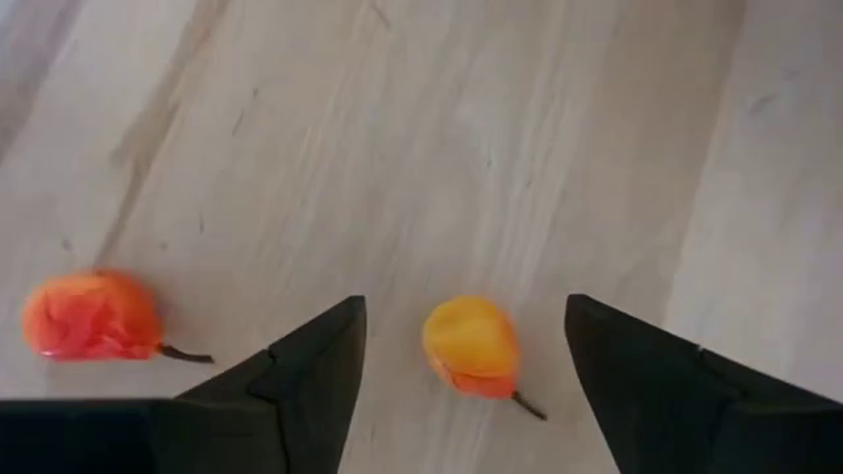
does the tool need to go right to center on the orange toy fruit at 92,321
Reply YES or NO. NO.
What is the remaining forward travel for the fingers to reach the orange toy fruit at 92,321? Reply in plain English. 8 millimeters along the approach axis.
